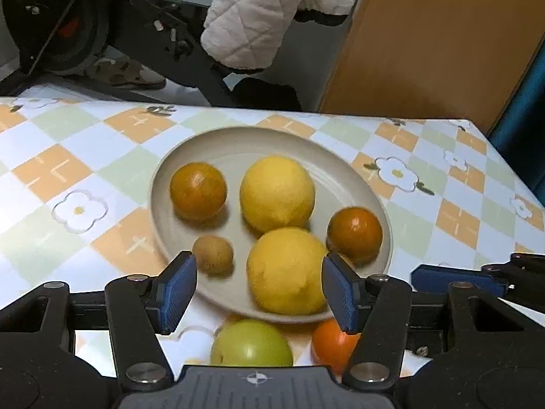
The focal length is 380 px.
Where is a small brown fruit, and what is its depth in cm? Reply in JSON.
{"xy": [213, 255], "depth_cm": 25.0}
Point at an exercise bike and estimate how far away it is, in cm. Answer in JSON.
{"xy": [63, 0], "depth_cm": 93.1}
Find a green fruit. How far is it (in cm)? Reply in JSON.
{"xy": [251, 343], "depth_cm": 18.9}
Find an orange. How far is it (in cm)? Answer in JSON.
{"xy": [333, 342], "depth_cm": 21.5}
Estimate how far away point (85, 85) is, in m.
1.195
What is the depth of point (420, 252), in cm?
32.7
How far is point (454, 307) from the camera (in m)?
0.081
